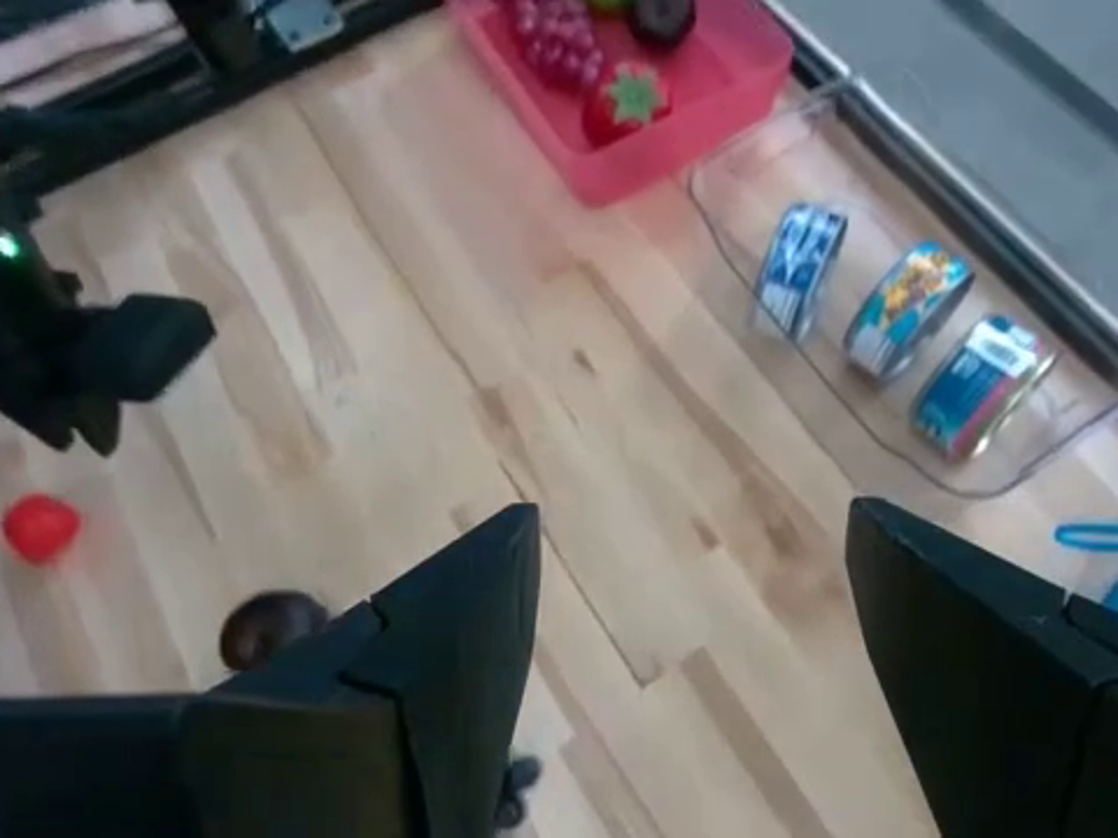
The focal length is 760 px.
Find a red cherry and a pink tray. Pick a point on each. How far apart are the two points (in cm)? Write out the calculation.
Red cherry: pixel (40, 522), depth: about 45.8 cm
Pink tray: pixel (599, 175), depth: about 53.2 cm
Difference in the image plane: about 41.1 cm
Depth difference = 53.2 - 45.8 = 7.4 cm
Total distance = sqrt(difference in the image plane^2 + depth difference^2) = sqrt(41.1^2 + 7.4^2) = 41.8 cm
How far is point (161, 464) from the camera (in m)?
0.50
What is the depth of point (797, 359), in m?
0.51
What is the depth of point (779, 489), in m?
0.48
